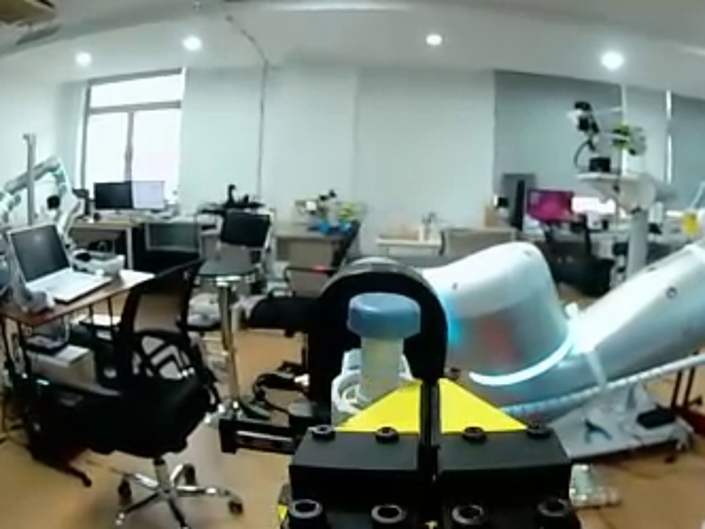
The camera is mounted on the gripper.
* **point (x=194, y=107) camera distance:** 4.86 m.
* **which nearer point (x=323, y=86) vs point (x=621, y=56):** Point (x=621, y=56).
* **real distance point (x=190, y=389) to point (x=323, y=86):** 4.08 m.
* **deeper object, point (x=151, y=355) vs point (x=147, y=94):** Point (x=147, y=94).
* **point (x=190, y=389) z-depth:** 1.38 m.
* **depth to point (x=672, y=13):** 2.45 m.
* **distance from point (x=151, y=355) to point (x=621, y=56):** 4.52 m.
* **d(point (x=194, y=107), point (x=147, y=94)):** 0.75 m.
